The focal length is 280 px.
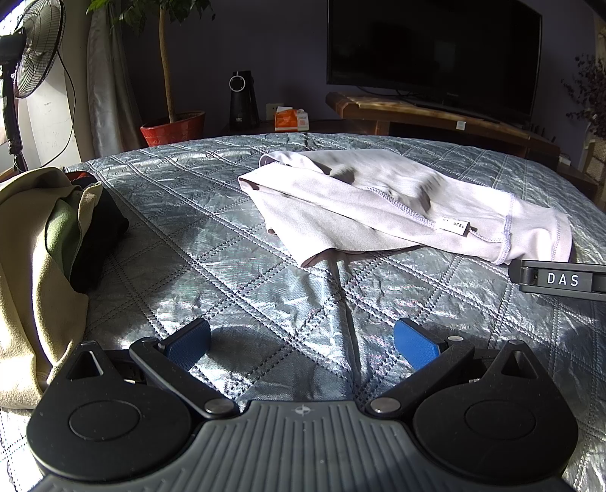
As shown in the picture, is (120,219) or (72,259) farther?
(120,219)

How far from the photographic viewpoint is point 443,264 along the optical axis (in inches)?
7.67

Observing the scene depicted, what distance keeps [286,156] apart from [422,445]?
0.909ft

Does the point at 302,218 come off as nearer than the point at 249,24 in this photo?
Yes

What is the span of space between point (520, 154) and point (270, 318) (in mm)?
1332

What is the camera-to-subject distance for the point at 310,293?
0.173 m

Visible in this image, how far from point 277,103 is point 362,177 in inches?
41.53

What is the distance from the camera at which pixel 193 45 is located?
0.926m

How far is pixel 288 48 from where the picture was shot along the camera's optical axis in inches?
39.02

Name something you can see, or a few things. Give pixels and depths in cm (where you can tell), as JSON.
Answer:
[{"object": "fan", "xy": [25, 56]}, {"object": "pale lilac garment", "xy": [402, 211], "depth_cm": 22.0}, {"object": "potted plant", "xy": [172, 127], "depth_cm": 81.2}]

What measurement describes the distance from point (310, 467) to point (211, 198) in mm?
276

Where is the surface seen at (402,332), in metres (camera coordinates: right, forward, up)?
(0.050, 0.130, -0.037)

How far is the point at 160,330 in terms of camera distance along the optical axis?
0.149m

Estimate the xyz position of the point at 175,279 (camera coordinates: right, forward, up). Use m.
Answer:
(-0.088, 0.184, -0.016)

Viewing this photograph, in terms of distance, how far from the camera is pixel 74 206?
0.175 m

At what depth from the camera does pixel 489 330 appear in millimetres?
145

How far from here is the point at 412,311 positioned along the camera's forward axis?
16.2 centimetres

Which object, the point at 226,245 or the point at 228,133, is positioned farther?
the point at 228,133
